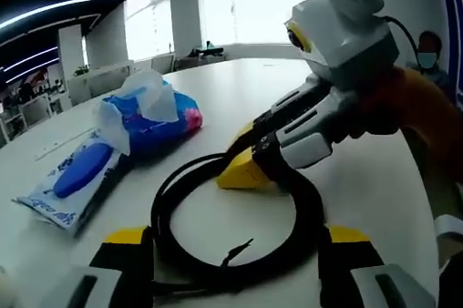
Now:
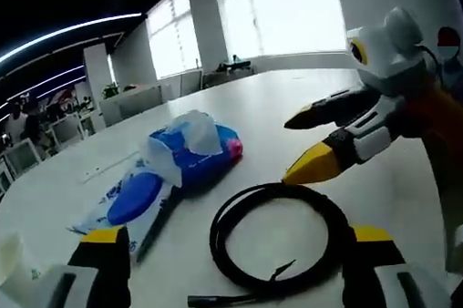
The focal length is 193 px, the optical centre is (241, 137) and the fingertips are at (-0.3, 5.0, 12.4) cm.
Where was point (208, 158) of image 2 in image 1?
[161, 124]
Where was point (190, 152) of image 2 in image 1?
[142, 117]
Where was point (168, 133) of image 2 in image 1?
[122, 97]
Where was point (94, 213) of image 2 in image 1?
[41, 185]
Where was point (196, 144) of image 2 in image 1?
[149, 109]
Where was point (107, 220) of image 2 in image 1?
[53, 193]
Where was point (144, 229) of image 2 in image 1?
[85, 200]
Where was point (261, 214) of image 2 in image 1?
[213, 187]
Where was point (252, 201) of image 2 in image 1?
[204, 173]
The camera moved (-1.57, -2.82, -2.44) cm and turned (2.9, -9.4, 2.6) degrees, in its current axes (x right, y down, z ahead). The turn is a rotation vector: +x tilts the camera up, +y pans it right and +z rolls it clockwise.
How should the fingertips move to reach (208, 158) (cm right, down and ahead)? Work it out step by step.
Match in image 1: (161, 124)
Lens distortion: small
Corrected for the turn = (161, 124) rotated by (-2.9, 9.4, -2.6) degrees = (196, 137)
Parallax in y = 137 - 158 = -21 px
Pixels from centre = 137 - 137 = 0 px
Depth = (focal length × move down - pixels from centre × move ahead) / parallax = (193 × (-2.82) - 0 × (-2.44)) / (-21) = (-544.26 - 0) / (-21) = -544.26 / (-21) = 25.9 cm
Right of the camera = (x - centre x) × depth / focal length = (208 - 241) × 25.9 / 193 = -4.4 cm
Down from the camera = (y - centre y) × depth / focal length = (158 - 137) × 25.9 / 193 = 2.8 cm
From the fingertips = (right, down, depth) - fingertips = (-4.4, 2.8, 25.9) - (-0.3, 5.0, 12.4) = (-4.1, -2.2, 13.5) cm
Is that point where the fingertips would close? no
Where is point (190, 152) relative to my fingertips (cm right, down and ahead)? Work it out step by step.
Match in image 1: (142, 117)
Lens distortion: too large to triangulate
Estimated depth ≈ 24.4 cm
Right of the camera ≈ -6.6 cm
Down from the camera ≈ 1.9 cm
From the fingertips = (right, down, depth) - fingertips = (-6.6, 1.9, 24.4) - (-0.3, 5.0, 12.4) = (-6.3, -3.1, 12.0) cm
Is that point where the fingertips would close? no
